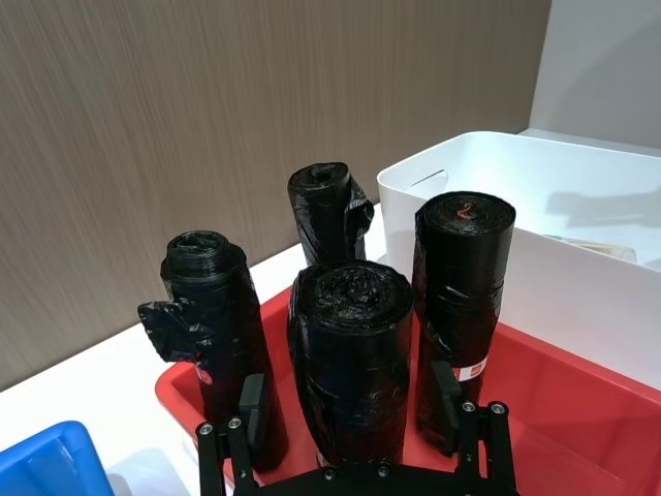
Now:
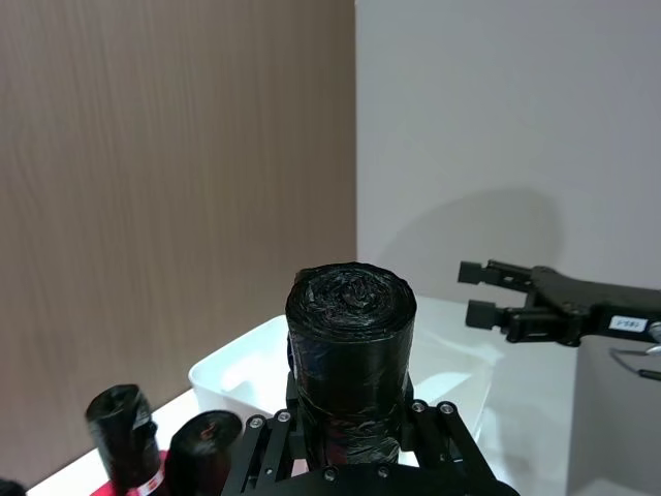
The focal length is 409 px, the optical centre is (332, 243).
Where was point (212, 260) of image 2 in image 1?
[381, 66]
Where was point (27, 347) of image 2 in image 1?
[199, 136]
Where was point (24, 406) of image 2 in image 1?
[200, 202]
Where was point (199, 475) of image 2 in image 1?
[459, 265]
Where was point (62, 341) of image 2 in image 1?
[231, 136]
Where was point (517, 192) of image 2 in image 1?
out of view
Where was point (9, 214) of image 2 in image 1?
out of view
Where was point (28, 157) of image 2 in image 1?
out of view
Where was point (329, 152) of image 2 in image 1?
out of view
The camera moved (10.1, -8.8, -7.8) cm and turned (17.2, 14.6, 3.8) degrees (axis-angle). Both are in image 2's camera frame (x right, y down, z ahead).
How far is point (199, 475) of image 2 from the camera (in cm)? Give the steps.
Match in image 1: (459, 265)
Lens distortion: small
Corrected for the turn = (459, 265) rotated by (-17.2, -14.6, -3.8) degrees = (360, 385)
Parallax in x = 360 - 199 = 161 px
Pixels from centre = 360 - 332 = 28 px
Depth = (focal length · move right - pixels from centre · move ahead) / parallax = (409 · 10.1 - 28 · (-7.8)) / 161 = (4130.9 - (-218.4)) / 161 = 4349.3 / 161 = 27.0 cm
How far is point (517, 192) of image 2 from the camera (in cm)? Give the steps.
Match in image 1: out of view, so can't triangulate
Estimated depth ≈ 79.0 cm
